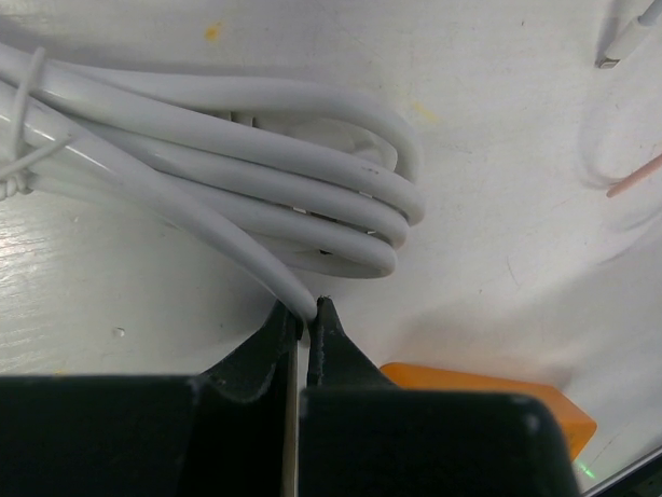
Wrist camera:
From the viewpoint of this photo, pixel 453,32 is 0.13 meters away.
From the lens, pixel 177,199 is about 0.10 meters away.
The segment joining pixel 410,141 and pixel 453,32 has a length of 0.04 meters.
